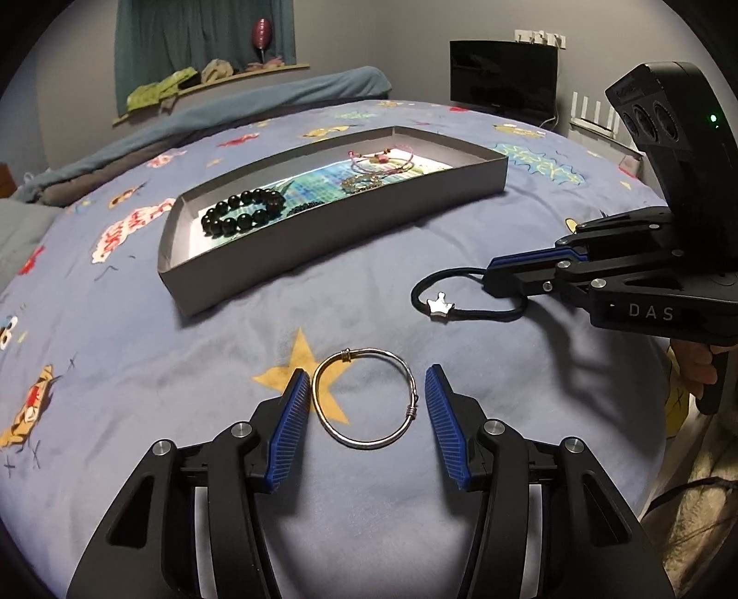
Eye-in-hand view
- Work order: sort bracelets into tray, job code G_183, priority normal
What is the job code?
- The job code is G_183.
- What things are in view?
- Bracelets, grey box, two grippers, bed, screen, curtain, balloon
- Is the small silver crown charm at (441,308) more distant from the camera than 10cm? (Y/N)
- Y
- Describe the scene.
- A gripper's blue-padded jaws sit on either side of a metal bangle on a bed with a patterned blue sheet. On the right, a second, hand-held gripper holds a black cord bracelet, and behind them is an open grey box with more bracelets. A dark screen and a curtained window are in the background.
- i need the depth for point (253,310)
A rough figure will do.
- about 15cm
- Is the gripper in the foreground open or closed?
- Open, around a bangle
- Compute the depth of point (485,330) in camera coordinates. A rough figure will do.
- about 13cm
